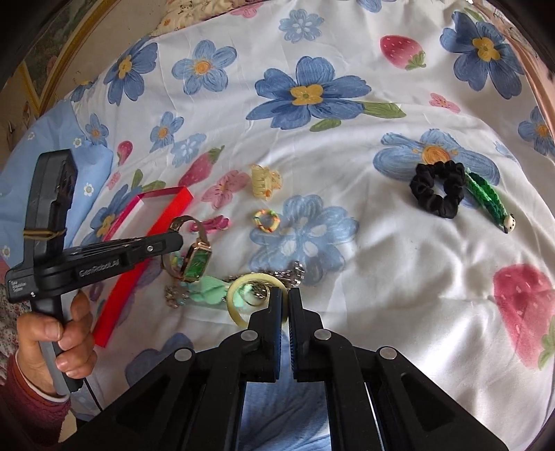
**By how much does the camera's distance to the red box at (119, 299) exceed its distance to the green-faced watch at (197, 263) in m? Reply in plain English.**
That's about 0.053 m.

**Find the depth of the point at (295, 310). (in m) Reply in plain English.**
It's roughly 0.098 m from the lens.

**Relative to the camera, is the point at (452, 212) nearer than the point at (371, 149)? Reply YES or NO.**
YES.

